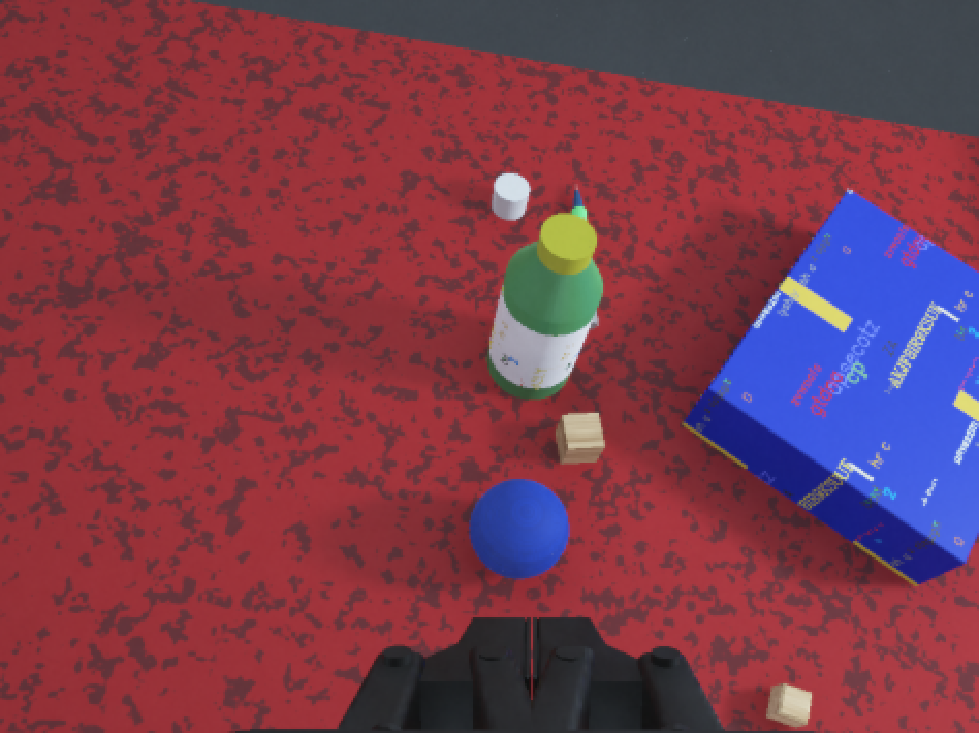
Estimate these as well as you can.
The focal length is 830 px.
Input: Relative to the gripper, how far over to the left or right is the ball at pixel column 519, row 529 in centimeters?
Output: 0.7 to the left
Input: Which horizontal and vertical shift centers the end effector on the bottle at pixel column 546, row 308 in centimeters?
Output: 0.7 to the right, 5.2 up
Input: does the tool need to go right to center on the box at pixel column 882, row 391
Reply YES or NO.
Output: YES
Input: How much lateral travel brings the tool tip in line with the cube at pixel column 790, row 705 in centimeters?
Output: 14.5 to the right
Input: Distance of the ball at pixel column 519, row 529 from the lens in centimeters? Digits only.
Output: 44.5
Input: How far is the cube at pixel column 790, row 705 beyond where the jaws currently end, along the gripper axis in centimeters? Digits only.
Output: 28.6
